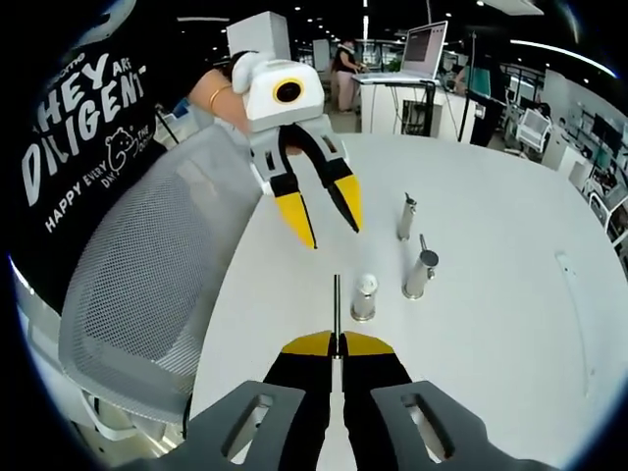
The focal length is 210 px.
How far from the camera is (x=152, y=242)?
0.201 metres

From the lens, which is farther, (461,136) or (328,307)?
(461,136)

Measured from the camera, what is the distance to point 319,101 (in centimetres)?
16.9

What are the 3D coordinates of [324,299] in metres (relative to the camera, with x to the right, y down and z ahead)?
(-0.004, 0.066, 0.223)

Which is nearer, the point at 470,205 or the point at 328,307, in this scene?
the point at 328,307

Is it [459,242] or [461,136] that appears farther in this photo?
[461,136]

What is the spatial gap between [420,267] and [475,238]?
165 millimetres

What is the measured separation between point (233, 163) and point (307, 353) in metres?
0.355

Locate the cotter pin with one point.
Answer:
(335, 303)

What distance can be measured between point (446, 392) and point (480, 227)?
0.831ft

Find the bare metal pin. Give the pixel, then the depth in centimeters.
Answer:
(365, 295), 15.8 centimeters

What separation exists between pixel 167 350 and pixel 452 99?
2350mm

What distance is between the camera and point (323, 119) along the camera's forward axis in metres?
0.194

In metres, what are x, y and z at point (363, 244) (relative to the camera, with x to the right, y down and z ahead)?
(0.047, 0.006, 0.271)

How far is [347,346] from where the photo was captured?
93mm

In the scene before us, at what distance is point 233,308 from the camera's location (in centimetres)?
22.1

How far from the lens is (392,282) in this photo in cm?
23.0

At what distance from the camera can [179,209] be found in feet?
0.804

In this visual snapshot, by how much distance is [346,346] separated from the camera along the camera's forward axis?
0.308 feet
